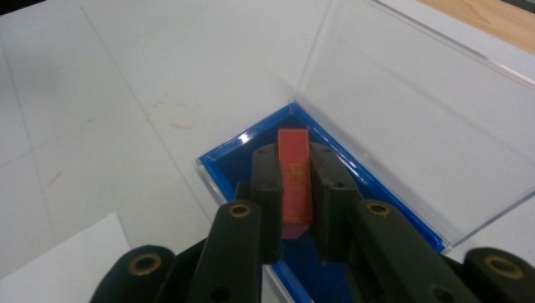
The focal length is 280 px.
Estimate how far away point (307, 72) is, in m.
0.246
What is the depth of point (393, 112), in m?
0.214
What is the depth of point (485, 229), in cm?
16.3
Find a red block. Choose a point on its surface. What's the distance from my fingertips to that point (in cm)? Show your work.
Where the fingertips would meet: pixel (288, 167), depth ~ 11.2 cm
Red block: pixel (294, 149), depth ~ 9.7 cm
Forward = object depth - fingertip depth = 9.7 - 11.2 = -1.5 cm
Right of the fingertips ~ 0.1 cm
Down from the fingertips ~ -0.7 cm
Distance = sqrt(forward**2 + right**2 + down**2) = sqrt((-1.5)**2 + 0.1**2 + (-0.7)**2) = 1.7 cm
